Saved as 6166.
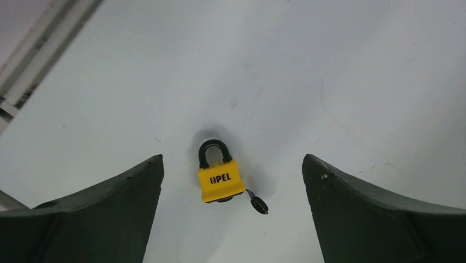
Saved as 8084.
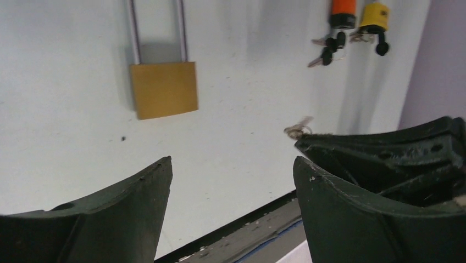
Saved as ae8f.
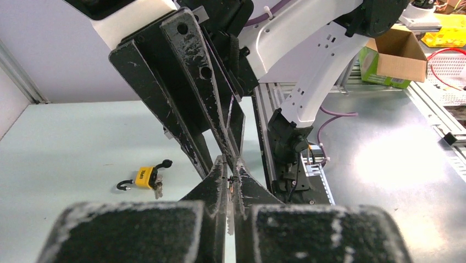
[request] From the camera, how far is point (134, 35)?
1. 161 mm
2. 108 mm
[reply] 1.
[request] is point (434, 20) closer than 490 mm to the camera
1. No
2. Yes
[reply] 1.
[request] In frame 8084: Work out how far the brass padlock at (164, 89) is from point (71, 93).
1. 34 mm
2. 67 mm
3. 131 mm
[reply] 2.
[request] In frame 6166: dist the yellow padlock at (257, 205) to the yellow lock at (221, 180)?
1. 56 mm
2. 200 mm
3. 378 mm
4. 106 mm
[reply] 1.
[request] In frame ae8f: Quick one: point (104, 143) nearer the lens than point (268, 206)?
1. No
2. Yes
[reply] 1.
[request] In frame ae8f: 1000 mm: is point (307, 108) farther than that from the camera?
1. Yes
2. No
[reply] 2.
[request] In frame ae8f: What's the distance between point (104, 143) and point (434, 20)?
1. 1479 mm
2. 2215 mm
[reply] 1.
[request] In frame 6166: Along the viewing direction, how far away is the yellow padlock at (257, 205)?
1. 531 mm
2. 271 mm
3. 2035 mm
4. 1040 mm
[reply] 2.
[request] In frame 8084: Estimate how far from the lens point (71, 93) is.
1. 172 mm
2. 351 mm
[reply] 1.
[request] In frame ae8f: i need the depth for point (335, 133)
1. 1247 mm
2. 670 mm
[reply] 2.
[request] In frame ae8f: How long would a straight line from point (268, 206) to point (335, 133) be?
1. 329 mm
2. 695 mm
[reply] 2.
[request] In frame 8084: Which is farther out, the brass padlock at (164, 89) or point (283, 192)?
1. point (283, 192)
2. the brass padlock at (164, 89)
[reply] 1.
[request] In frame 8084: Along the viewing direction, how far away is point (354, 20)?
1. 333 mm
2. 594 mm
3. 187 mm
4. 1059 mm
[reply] 1.
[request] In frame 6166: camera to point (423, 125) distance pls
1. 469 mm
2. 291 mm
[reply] 2.
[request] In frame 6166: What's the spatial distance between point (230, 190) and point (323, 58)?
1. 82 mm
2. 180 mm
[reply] 2.
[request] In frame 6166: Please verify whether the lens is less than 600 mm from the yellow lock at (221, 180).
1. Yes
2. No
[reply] 1.
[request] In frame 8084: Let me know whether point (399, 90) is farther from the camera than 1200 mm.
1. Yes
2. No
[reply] 2.
